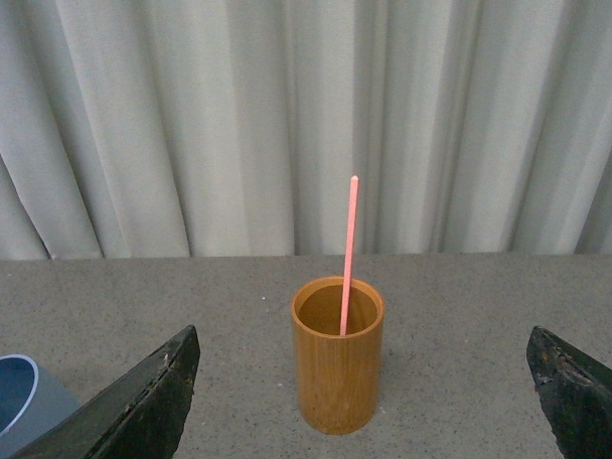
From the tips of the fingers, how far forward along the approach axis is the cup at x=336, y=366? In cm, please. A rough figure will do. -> 16 centimeters
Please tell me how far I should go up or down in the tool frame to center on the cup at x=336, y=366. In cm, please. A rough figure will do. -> down 18 centimeters
